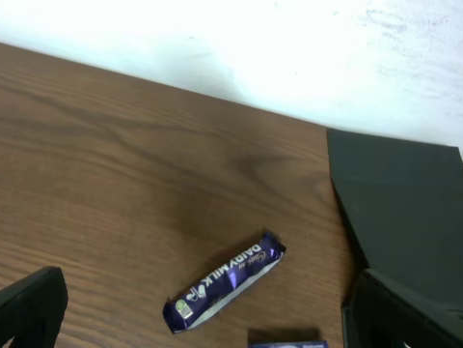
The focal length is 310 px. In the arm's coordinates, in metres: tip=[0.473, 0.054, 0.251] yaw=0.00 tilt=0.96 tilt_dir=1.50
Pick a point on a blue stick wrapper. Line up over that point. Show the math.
Blue stick wrapper: pixel (188, 310)
Spot straight below the gripper: (179, 326)
Error right in the picture ≈ 0.008 m
Error up in the picture ≈ 0.014 m
Picture right, in the arm's axes = (cos(yaw), sin(yaw)) = (cos(0.00), sin(0.00)) = (1.000, 0.000)
Picture up, in the arm's axes = (-sin(yaw), cos(yaw)) = (0.000, 1.000)
Move = error right × picture right + error up × picture up = 0.008 × (1.000, 0.000) + 0.014 × (0.000, 1.000) = (0.008, 0.014) m
Goal = tip + move = (0.473, 0.054) + (0.008, 0.014) = (0.481, 0.068) m
Length of the move = √(0.008² + 0.014²) = 0.016 m
Lined up before moving (within 0.02 m)? 0.016 < 0.02, so yes
